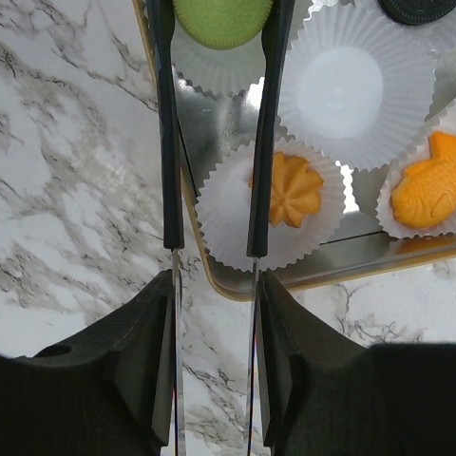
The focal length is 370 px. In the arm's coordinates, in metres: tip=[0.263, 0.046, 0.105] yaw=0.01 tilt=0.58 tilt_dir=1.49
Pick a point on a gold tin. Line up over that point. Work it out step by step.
Gold tin: at (232, 286)
Going straight down, the gripper lands at: (215, 229)
Offset right in the picture ≈ 0.009 m
Offset up in the picture ≈ -0.026 m
Picture right, in the arm's axes = (cos(yaw), sin(yaw)) = (cos(0.01), sin(0.01)) = (1.000, 0.010)
Picture up, in the arm's axes = (-sin(yaw), cos(yaw)) = (-0.010, 1.000)
Move = offset right · picture right + offset up · picture up = 0.009 · (1.000, 0.010) + (-0.026) · (-0.010, 1.000) = (0.009, -0.026) m
Target = tip + move = (0.263, 0.046) + (0.009, -0.026) = (0.272, 0.020) m
Length of the move = √(0.009² + (-0.026)²) = 0.028 m
Already lined up (within 0.02 m)? 0.028 ≥ 0.02, so no
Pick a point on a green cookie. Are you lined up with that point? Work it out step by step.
Green cookie: at (222, 14)
Going straight down, the gripper lands at: (215, 229)
Offset right in the picture ≈ 0.003 m
Offset up in the picture ≈ 0.096 m
Picture right, in the arm's axes = (cos(yaw), sin(yaw)) = (cos(0.01), sin(0.01)) = (1.000, 0.010)
Picture up, in the arm's axes = (-sin(yaw), cos(yaw)) = (-0.010, 1.000)
Move = offset right · picture right + offset up · picture up = 0.003 · (1.000, 0.010) + 0.096 · (-0.010, 1.000) = (0.002, 0.096) m
Target = tip + move = (0.263, 0.046) + (0.002, 0.096) = (0.265, 0.142) m
Length of the move = √(0.002² + 0.096²) = 0.096 m
Lined up (within 0.02 m)? 0.096 ≥ 0.02, so no
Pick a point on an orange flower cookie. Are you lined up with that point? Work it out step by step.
Orange flower cookie: at (288, 187)
Going straight down, the gripper lands at: (215, 229)
Offset right in the picture ≈ 0.041 m
Offset up in the picture ≈ 0.025 m
Picture right, in the arm's axes = (cos(yaw), sin(yaw)) = (cos(0.01), sin(0.01)) = (1.000, 0.010)
Picture up, in the arm's axes = (-sin(yaw), cos(yaw)) = (-0.010, 1.000)
Move = offset right · picture right + offset up · picture up = 0.041 · (1.000, 0.010) + 0.025 · (-0.010, 1.000) = (0.041, 0.025) m
Target = tip + move = (0.263, 0.046) + (0.041, 0.025) = (0.304, 0.071) m
Length of the move = √(0.041² + 0.025²) = 0.048 m
Lined up (within 0.02 m)? 0.048 ≥ 0.02, so no
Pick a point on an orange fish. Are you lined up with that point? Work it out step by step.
Orange fish: at (435, 186)
Going straight down, the gripper lands at: (215, 229)
Offset right in the picture ≈ 0.126 m
Offset up in the picture ≈ 0.025 m
Picture right, in the arm's axes = (cos(yaw), sin(yaw)) = (cos(0.01), sin(0.01)) = (1.000, 0.010)
Picture up, in the arm's axes = (-sin(yaw), cos(yaw)) = (-0.010, 1.000)
Move = offset right · picture right + offset up · picture up = 0.126 · (1.000, 0.010) + 0.025 · (-0.010, 1.000) = (0.126, 0.026) m
Target = tip + move = (0.263, 0.046) + (0.126, 0.026) = (0.389, 0.072) m
Length of the move = √(0.126² + 0.026²) = 0.129 m
Lined up (within 0.02 m)? 0.129 ≥ 0.02, so no
